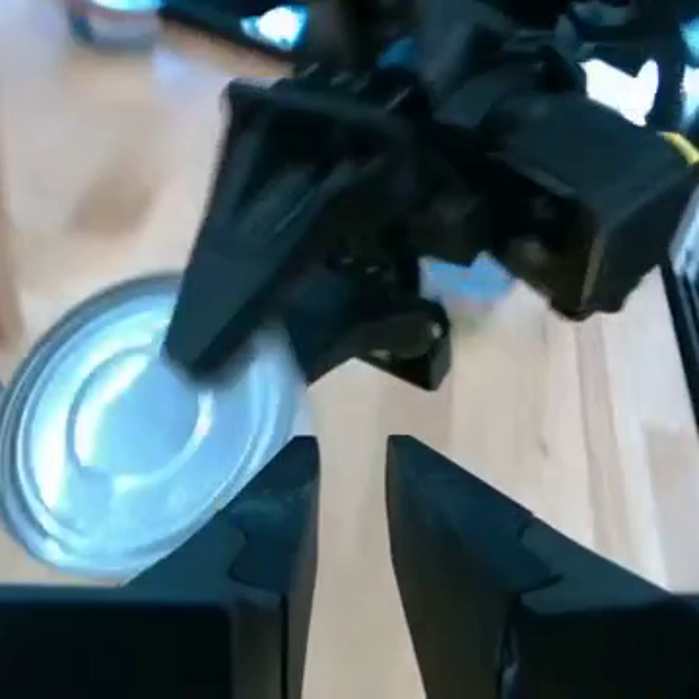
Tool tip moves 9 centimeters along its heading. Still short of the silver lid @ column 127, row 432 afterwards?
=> no
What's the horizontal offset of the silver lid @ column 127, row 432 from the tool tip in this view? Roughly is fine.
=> left 5 centimeters
